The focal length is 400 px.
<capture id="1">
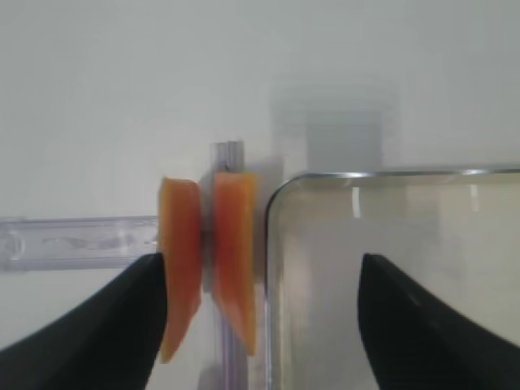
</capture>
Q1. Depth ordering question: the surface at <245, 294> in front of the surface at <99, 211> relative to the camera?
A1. Yep

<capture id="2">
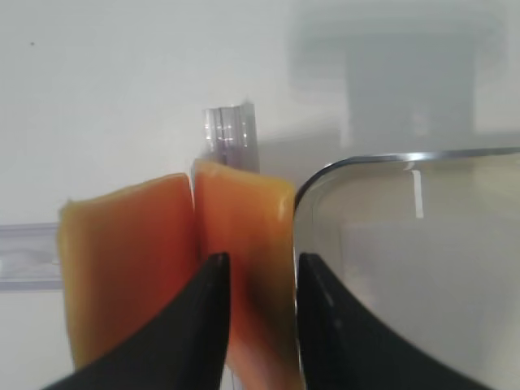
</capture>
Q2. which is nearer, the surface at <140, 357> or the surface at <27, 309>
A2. The surface at <140, 357>

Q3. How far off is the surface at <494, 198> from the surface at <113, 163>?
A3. Roughly 17.2 centimeters

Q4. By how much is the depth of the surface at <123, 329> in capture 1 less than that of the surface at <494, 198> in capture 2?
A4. 8.4 centimeters

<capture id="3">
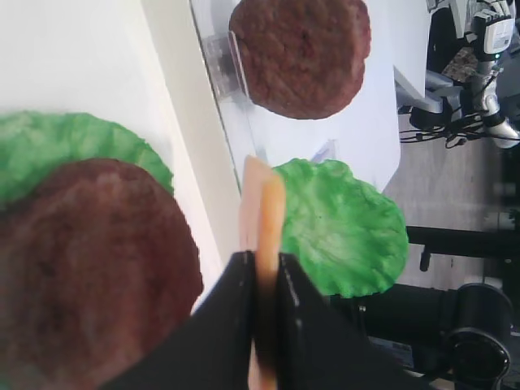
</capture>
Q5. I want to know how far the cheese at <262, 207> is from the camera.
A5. Roughly 11.0 centimeters

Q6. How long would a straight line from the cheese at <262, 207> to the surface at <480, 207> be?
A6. Roughly 380.6 centimeters

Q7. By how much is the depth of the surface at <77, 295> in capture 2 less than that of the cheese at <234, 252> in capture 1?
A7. 10.0 centimeters

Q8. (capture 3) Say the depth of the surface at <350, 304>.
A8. Roughly 46.4 centimeters

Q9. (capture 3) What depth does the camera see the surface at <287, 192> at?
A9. Roughly 28.7 centimeters

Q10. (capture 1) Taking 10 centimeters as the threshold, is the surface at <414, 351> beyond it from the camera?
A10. Nope

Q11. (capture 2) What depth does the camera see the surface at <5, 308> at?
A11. Roughly 21.2 centimeters

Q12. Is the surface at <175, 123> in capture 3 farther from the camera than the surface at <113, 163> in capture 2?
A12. Yep

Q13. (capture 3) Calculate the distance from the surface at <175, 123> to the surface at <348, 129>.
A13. Roughly 26.9 centimeters

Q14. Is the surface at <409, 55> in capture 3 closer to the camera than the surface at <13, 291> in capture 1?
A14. Nope

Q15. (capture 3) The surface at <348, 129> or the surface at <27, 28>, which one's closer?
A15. The surface at <27, 28>

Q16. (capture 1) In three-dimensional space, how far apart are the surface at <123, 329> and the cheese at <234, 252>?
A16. Roughly 11.3 centimeters

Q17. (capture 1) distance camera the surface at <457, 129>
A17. Roughly 27.3 centimeters

